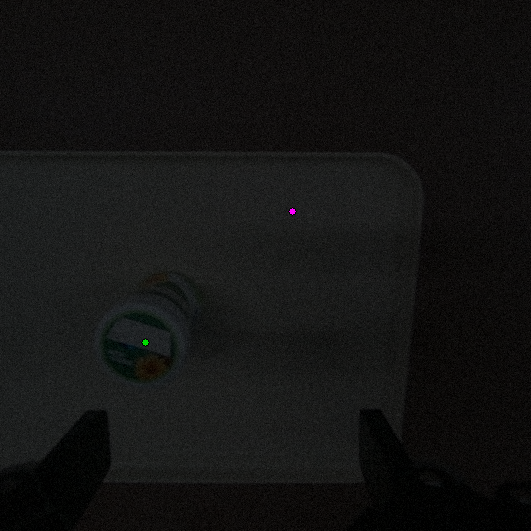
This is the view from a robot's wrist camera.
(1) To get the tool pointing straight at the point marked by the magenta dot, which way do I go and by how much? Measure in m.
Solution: 0.031 right / 0.072 up
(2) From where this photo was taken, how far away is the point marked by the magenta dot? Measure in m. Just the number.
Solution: 0.315
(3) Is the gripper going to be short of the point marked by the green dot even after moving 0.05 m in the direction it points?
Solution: Yes.
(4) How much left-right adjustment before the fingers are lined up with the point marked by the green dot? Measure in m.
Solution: 0.058 left
